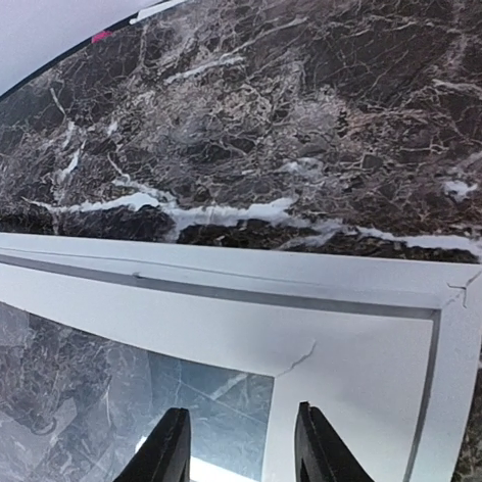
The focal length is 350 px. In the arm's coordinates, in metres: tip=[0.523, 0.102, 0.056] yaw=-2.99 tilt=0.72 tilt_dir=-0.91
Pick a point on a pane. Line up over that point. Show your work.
Pane: at (59, 403)
Where the gripper would land: (276, 398)
Offset right in the image ≈ -0.139 m
Offset up in the image ≈ -0.029 m
Image right, in the arm's axes = (cos(yaw), sin(yaw)) = (cos(-2.99), sin(-2.99)) = (-0.989, -0.151)
Image up, in the arm's axes = (-sin(yaw), cos(yaw)) = (0.151, -0.989)
Move = offset right × image right + offset up × image up = -0.139 × (-0.989, -0.151) + (-0.029) × (0.151, -0.989) = (0.133, 0.050) m
Goal = tip + move = (0.523, 0.102) + (0.133, 0.050) = (0.656, 0.152) m
Distance to move = √(0.133² + 0.050²) = 0.142 m
Lined up before the move (within 0.02 m)? 0.142 ≥ 0.02, so no
